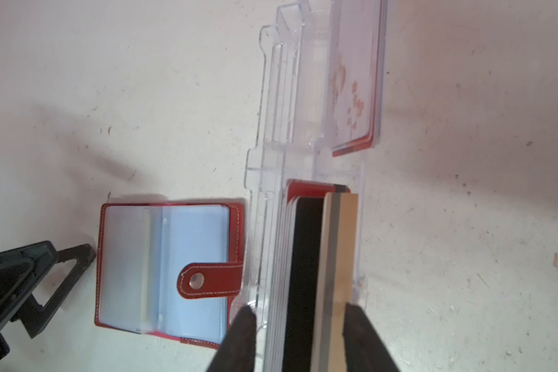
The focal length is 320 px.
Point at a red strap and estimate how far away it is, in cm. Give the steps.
Position in the image: (220, 282)
Edge pixels: (177, 281), (241, 279)
Size in the image = sqrt((241 - 177)^2 + (281 - 279)^2) = 64 px
Real size: about 4.4 cm
Depth = focal length * real size / size in the image = 320 * 4.4 / 64 = 22.0 cm
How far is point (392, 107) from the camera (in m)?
0.221
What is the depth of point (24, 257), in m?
0.219
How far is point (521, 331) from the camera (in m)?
0.176
